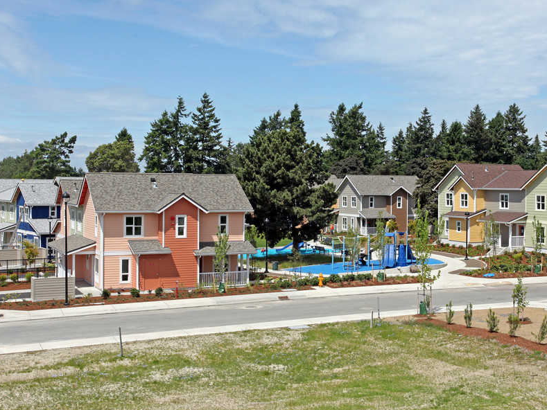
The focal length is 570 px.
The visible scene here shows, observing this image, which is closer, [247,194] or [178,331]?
[178,331]

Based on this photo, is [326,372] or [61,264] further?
[61,264]

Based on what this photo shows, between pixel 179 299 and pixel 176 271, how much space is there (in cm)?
503

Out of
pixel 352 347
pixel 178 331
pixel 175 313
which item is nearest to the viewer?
pixel 352 347

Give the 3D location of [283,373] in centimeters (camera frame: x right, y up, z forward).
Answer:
(33, -520, 1771)

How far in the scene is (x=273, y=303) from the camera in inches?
1246

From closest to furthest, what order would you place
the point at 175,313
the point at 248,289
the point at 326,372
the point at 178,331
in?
the point at 326,372
the point at 178,331
the point at 175,313
the point at 248,289

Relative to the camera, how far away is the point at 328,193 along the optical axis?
49982 mm

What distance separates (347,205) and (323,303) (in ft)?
147

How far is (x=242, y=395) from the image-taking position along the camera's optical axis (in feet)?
51.2

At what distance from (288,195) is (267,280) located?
1103cm

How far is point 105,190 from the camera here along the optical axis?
38529 mm

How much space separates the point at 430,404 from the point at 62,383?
10.5 m

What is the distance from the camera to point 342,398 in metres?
14.8

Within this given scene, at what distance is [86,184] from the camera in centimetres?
4052

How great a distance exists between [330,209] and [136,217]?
63.2 ft

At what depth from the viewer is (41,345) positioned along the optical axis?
22.7m

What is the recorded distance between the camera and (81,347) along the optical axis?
22.1 metres

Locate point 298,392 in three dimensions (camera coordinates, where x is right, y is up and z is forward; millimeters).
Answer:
(692, -5116, 15667)

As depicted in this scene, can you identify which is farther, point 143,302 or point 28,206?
point 28,206

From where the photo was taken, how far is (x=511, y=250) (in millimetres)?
52705

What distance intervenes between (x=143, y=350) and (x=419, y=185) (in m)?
56.2

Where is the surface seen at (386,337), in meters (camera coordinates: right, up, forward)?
(4.46, -5.23, 22.33)
